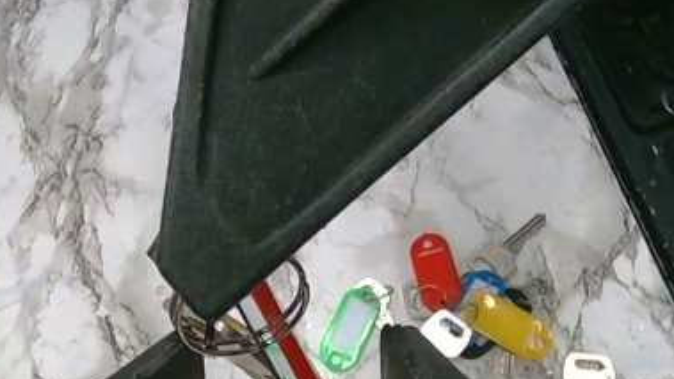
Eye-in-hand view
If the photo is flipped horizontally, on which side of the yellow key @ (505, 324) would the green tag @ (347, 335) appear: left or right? right
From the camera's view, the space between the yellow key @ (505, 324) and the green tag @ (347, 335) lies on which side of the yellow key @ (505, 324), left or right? left
